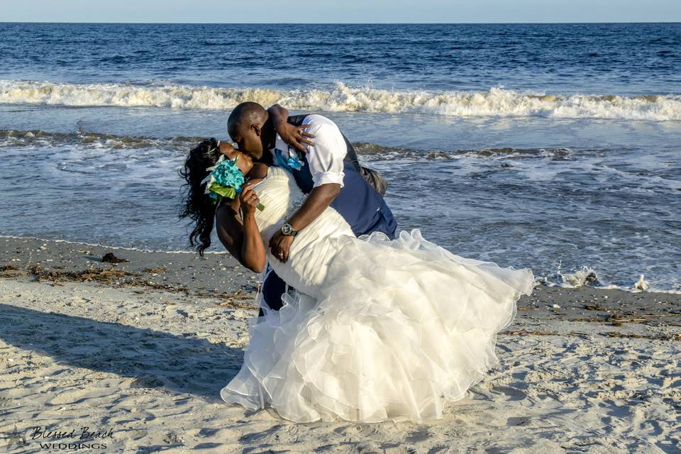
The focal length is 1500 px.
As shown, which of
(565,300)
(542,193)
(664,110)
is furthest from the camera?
(664,110)

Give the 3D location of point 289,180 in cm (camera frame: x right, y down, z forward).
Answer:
(-27, -25, 797)

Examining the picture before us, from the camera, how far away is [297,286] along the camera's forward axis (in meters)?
7.91

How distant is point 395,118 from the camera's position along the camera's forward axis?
41.7 m

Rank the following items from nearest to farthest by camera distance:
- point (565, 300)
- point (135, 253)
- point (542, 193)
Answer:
1. point (565, 300)
2. point (135, 253)
3. point (542, 193)

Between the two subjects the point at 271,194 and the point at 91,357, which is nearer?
the point at 271,194

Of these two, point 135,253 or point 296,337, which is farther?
point 135,253

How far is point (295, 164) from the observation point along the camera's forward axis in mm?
7781

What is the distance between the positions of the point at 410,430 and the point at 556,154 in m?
22.5

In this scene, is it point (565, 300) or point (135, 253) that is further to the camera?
point (135, 253)

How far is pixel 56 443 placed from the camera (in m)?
7.10

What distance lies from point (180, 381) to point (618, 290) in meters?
6.56

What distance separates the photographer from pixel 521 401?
8.62 m

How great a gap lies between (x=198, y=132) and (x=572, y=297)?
2385 cm

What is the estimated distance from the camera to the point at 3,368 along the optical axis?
9.31m

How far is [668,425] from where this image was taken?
801 cm

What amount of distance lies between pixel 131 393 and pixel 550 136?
26.8m

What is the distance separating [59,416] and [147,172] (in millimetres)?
18783

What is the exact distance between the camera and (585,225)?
1884 centimetres

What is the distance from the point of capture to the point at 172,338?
11.1m

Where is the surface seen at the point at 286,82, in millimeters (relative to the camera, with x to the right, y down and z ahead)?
(-2210, -5878, 61156)

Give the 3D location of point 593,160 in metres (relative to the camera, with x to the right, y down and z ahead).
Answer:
(4.72, -1.24, 28.06)

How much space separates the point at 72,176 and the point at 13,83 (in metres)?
37.0
